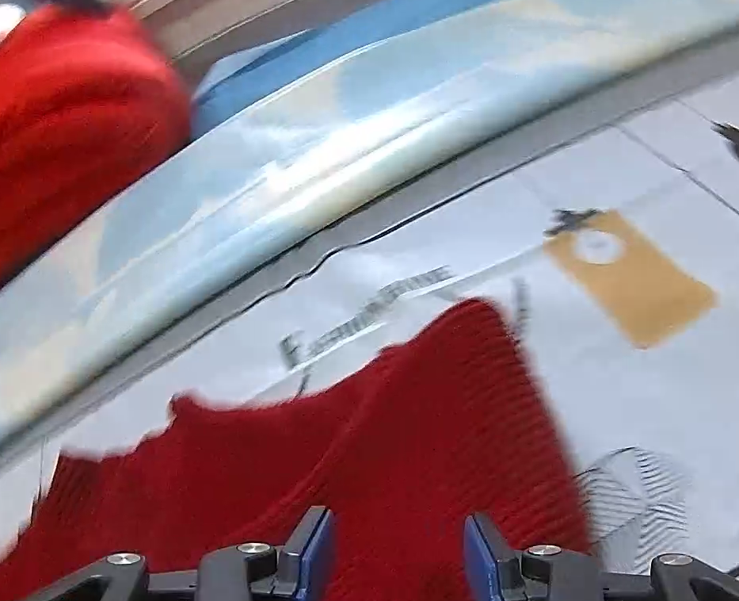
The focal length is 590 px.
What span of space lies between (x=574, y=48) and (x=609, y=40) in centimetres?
3.9

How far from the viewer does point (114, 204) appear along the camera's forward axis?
0.635 metres

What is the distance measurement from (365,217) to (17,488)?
0.363 metres

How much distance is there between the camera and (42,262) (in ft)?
2.073

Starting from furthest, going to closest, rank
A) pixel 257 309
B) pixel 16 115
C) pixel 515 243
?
pixel 16 115 > pixel 257 309 > pixel 515 243

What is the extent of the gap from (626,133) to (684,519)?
311 millimetres

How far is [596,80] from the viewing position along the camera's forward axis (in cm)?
48.4

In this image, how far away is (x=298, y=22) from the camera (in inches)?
35.16

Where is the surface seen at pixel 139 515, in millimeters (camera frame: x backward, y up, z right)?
(-328, -127, -144)

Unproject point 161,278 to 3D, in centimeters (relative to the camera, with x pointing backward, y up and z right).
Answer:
(-50.1, 2.3, -18.2)

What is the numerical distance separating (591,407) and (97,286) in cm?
47.2

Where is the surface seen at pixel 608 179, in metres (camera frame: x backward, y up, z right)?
(-0.395, 0.090, 0.168)

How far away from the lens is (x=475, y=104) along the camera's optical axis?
499 millimetres

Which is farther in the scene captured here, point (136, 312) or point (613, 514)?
point (136, 312)

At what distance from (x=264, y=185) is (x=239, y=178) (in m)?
0.047

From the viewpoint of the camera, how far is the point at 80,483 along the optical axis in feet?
1.163

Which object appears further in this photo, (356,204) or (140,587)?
(356,204)

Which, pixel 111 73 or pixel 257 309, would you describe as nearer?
pixel 257 309

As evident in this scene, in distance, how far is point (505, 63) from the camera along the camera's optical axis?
54.4 centimetres

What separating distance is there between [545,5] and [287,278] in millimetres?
483

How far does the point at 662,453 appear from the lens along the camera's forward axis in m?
0.251

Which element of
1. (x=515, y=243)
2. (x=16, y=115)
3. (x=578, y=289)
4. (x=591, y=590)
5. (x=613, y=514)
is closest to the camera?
(x=591, y=590)

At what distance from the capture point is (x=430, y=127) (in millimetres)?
495
